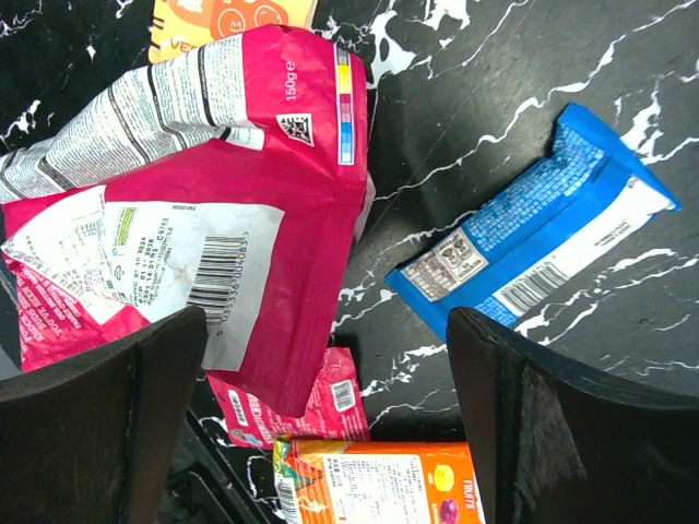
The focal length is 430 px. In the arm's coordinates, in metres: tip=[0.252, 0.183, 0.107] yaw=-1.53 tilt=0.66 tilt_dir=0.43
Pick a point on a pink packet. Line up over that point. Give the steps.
Pink packet: pixel (296, 409)
Spot straight below the gripper: (327, 314)
Error right in the picture ≈ -0.002 m
Error up in the picture ≈ -0.022 m
Picture right, in the arm's axes = (cos(yaw), sin(yaw)) = (cos(-1.53), sin(-1.53)) = (0.041, -0.999)
Picture up, in the arm's axes = (-sin(yaw), cos(yaw)) = (0.999, 0.041)
Move = error right × picture right + error up × picture up = -0.002 × (0.041, -0.999) + (-0.022) × (0.999, 0.041) = (-0.022, 0.001) m
Target = tip + move = (0.252, 0.183) + (-0.022, 0.001) = (0.230, 0.184) m
Distance to move = √((-0.022)² + 0.001²) = 0.022 m
Lined up before moving (within 0.02 m)? 0.022 ≥ 0.02, so no
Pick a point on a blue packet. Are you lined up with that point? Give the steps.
Blue packet: pixel (535, 234)
Spot straight below the gripper: (327, 314)
Error right in the picture ≈ 0.075 m
Error up in the picture ≈ 0.020 m
Picture right, in the arm's axes = (cos(yaw), sin(yaw)) = (cos(-1.53), sin(-1.53)) = (0.041, -0.999)
Picture up, in the arm's axes = (-sin(yaw), cos(yaw)) = (0.999, 0.041)
Move = error right × picture right + error up × picture up = 0.075 × (0.041, -0.999) + 0.020 × (0.999, 0.041) = (0.023, -0.074) m
Target = tip + move = (0.252, 0.183) + (0.023, -0.074) = (0.275, 0.109) m
Distance to move = √(0.023² + (-0.074)²) = 0.077 m
Lined up (within 0.02 m)? 0.077 ≥ 0.02, so no
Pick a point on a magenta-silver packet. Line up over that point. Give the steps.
Magenta-silver packet: pixel (263, 209)
Spot straight below the gripper: (327, 314)
Error right in the picture ≈ -0.032 m
Error up in the picture ≈ 0.032 m
Picture right, in the arm's axes = (cos(yaw), sin(yaw)) = (cos(-1.53), sin(-1.53)) = (0.041, -0.999)
Picture up, in the arm's axes = (-sin(yaw), cos(yaw)) = (0.999, 0.041)
Move = error right × picture right + error up × picture up = -0.032 × (0.041, -0.999) + 0.032 × (0.999, 0.041) = (0.031, 0.033) m
Target = tip + move = (0.252, 0.183) + (0.031, 0.033) = (0.283, 0.216) m
Distance to move = √(0.031² + 0.033²) = 0.045 m
Lined up before moving (within 0.02 m)? 0.045 ≥ 0.02, so no
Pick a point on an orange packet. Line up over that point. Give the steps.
Orange packet: pixel (377, 485)
Spot straight below the gripper: (327, 314)
Error right in the picture ≈ 0.006 m
Error up in the picture ≈ -0.140 m
Picture right, in the arm's axes = (cos(yaw), sin(yaw)) = (cos(-1.53), sin(-1.53)) = (0.041, -0.999)
Picture up, in the arm's axes = (-sin(yaw), cos(yaw)) = (0.999, 0.041)
Move = error right × picture right + error up × picture up = 0.006 × (0.041, -0.999) + (-0.140) × (0.999, 0.041) = (-0.140, -0.012) m
Target = tip + move = (0.252, 0.183) + (-0.140, -0.012) = (0.112, 0.171) m
Distance to move = √((-0.140)² + (-0.012)²) = 0.141 m
Lined up before moving (within 0.02 m)? 0.141 ≥ 0.02, so no
